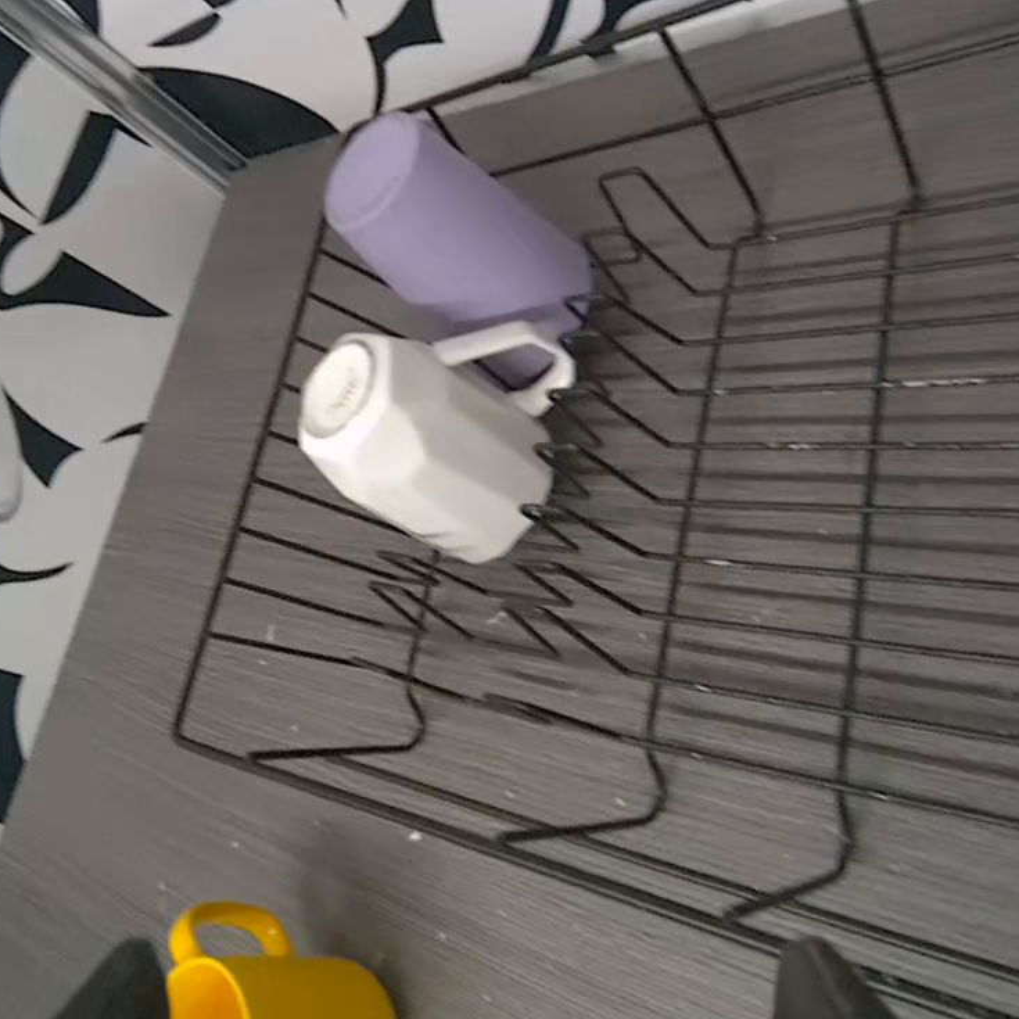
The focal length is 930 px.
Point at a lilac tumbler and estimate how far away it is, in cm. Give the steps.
Position in the image: (437, 225)
Edge pixels: (338, 155), (562, 334)
Span in pixels = √((562 − 338)² + (334 − 155)²) = 287 px
Real span ≈ 13.3 cm
Depth = focal length × real span ÷ span in pixels = 930 × 13.3 ÷ 287 = 43.1 cm
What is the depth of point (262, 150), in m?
0.840
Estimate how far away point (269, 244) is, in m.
0.760
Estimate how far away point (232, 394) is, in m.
0.715
